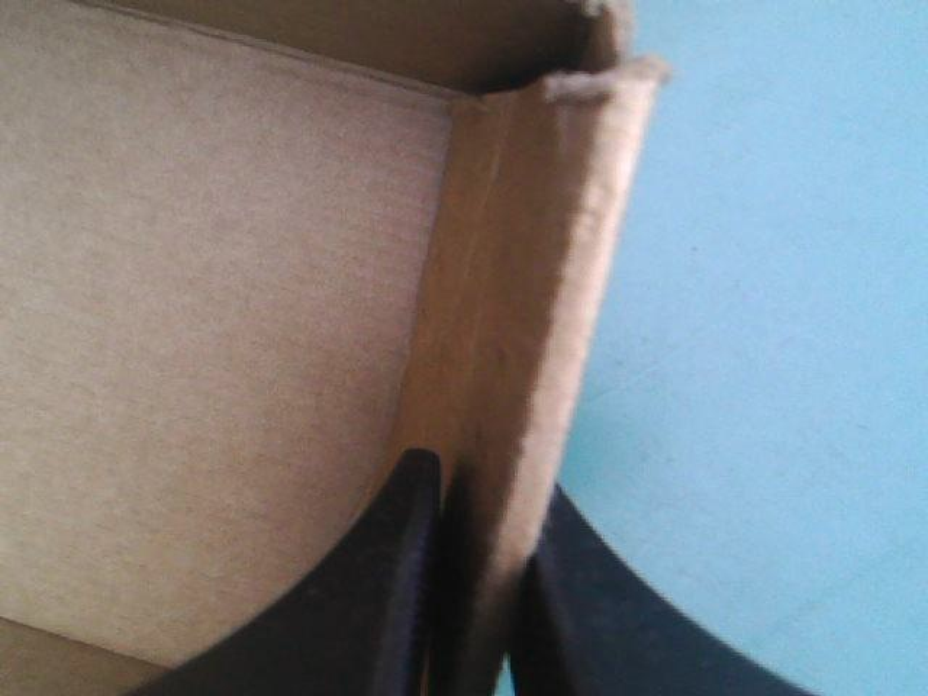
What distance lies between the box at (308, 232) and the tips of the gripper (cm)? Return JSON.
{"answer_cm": 7.7}
